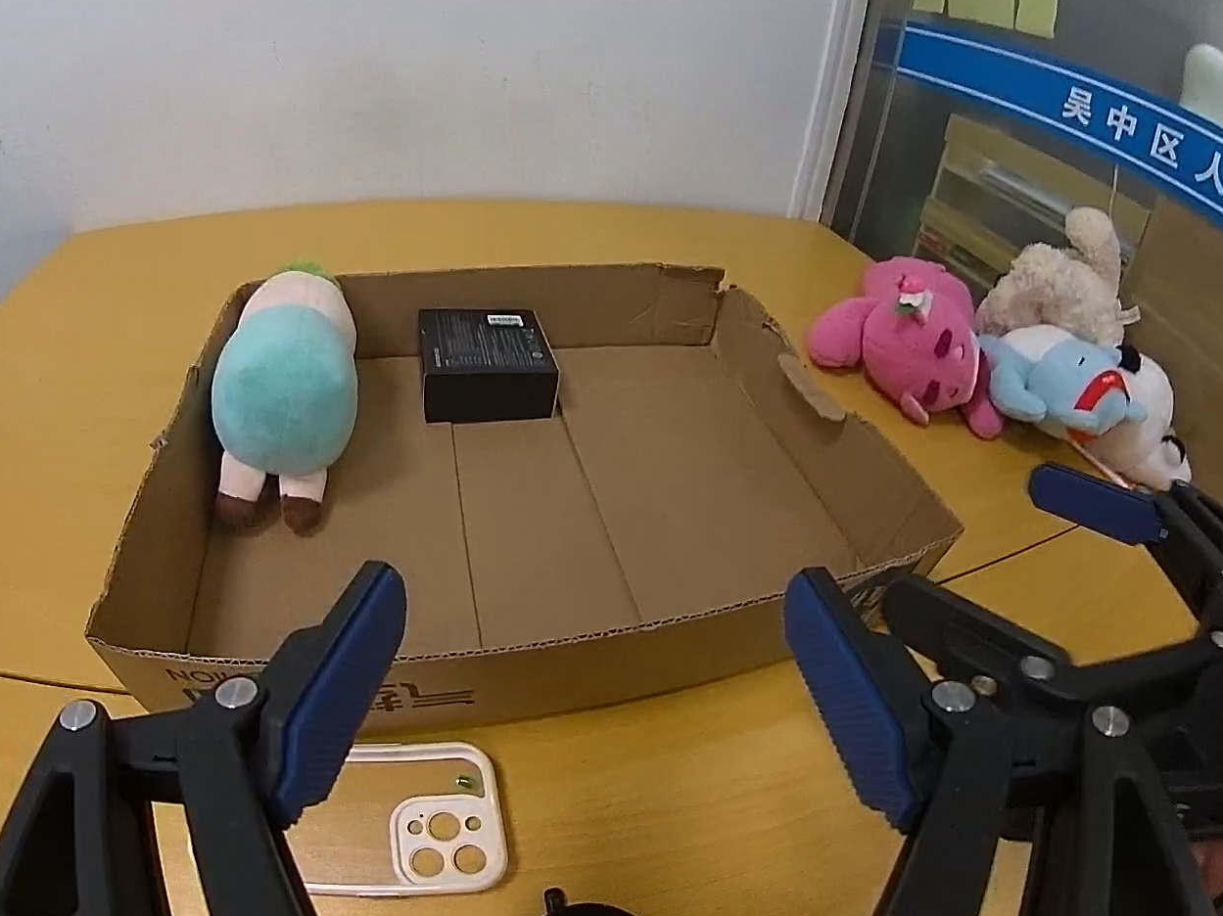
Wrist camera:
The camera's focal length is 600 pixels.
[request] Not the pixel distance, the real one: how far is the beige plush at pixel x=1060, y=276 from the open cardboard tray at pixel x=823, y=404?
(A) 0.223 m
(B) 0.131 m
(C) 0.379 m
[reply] (C)
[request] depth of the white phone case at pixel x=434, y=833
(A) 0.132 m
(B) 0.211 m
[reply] (B)
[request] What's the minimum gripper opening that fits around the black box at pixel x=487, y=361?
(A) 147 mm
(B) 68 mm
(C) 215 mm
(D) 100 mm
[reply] (D)
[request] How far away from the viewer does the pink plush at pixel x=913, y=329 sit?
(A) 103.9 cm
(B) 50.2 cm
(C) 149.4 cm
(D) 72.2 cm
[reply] (B)
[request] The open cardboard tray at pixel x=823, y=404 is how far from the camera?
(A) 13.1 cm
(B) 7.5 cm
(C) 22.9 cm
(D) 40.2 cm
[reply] (D)
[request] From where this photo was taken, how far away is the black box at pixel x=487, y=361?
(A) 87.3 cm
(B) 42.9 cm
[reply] (B)
